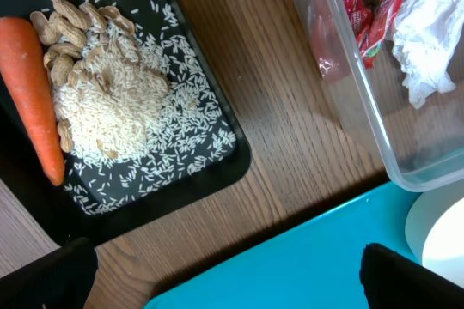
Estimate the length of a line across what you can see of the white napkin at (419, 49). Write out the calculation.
Actual size ≈ 4.6 cm
Endpoints: (395, 45), (451, 55)
Apparent size = √((451 − 395)² + (55 − 45)²) = 57 px
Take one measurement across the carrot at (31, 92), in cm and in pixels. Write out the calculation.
Actual size ≈ 13.3 cm
Endpoints: (6, 17), (61, 182)
Apparent size = √((61 − 6)² + (182 − 17)²) = 174 px
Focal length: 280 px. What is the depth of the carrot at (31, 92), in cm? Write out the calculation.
Depth = focal length × actual size / apparent size = 280 × 13.3 / 174 = 21.4 cm
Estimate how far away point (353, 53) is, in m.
0.142
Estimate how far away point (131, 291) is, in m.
0.309
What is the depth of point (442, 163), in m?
0.184
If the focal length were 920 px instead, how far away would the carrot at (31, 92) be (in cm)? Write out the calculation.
Depth = focal length × actual size / apparent size = 920 × 13.3 / 174 = 70.3 cm
